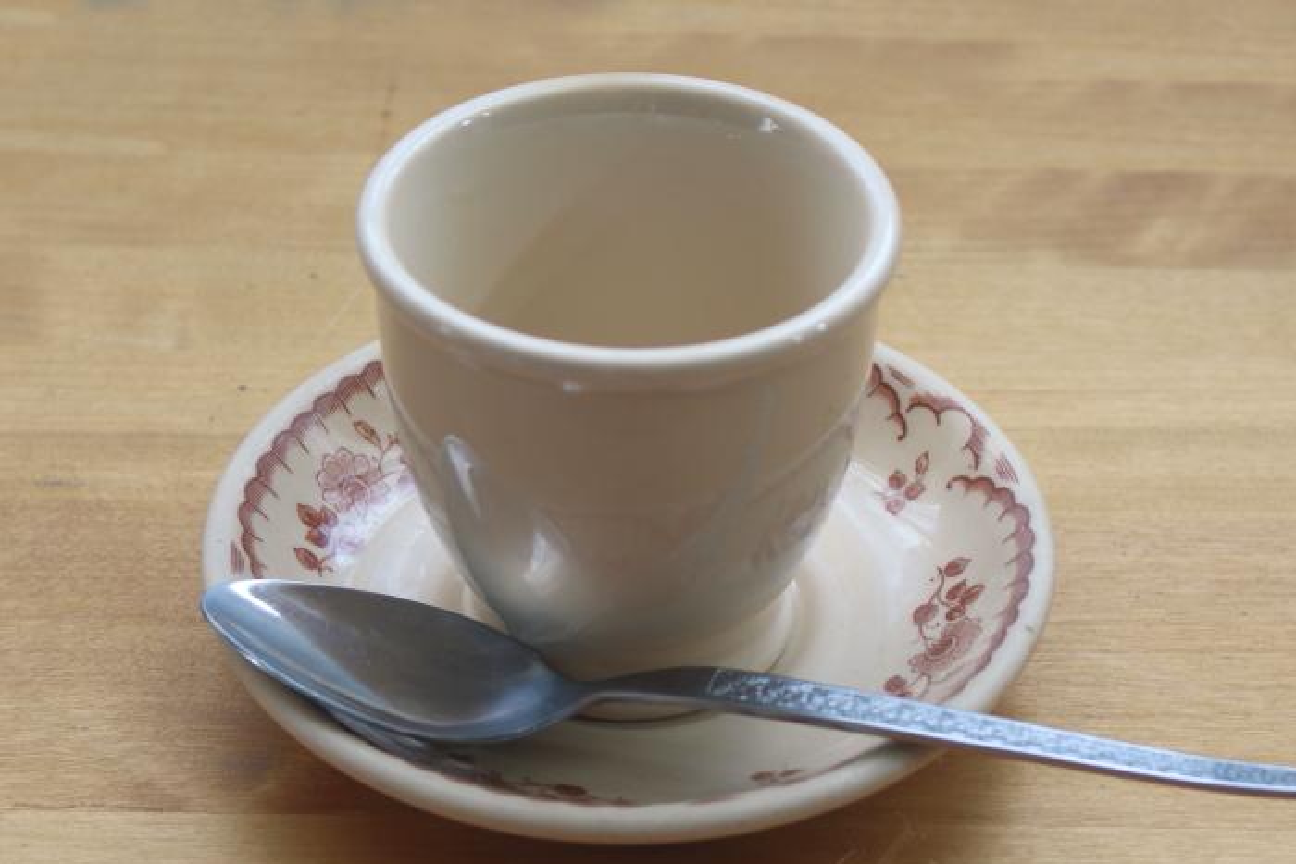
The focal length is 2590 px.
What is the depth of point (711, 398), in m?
0.38
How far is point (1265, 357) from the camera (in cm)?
52.7
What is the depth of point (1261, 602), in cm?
45.7
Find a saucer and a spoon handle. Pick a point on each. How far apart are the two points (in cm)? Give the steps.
Saucer: at (854, 604), depth ≈ 44.9 cm
Spoon handle: at (959, 729), depth ≈ 37.9 cm
Difference across the image ≈ 2.0 cm
Depth difference = 44.9 − 37.9 = 7.0 cm
Total distance = √(difference across the image² + depth difference²) = √(2.0² + 7.0²) = 7.3 cm
